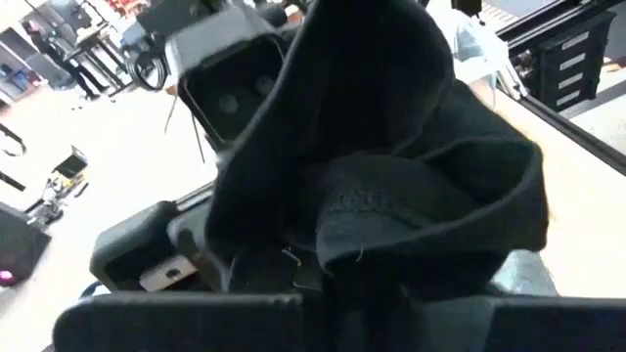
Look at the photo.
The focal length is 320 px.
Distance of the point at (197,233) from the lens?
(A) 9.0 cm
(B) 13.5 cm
(B) 13.5 cm
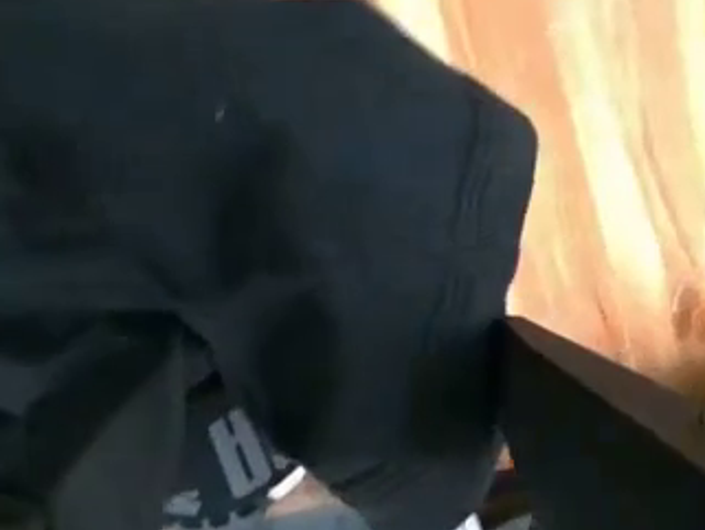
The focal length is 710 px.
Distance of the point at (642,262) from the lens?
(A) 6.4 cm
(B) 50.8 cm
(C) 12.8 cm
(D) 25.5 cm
(D) 25.5 cm
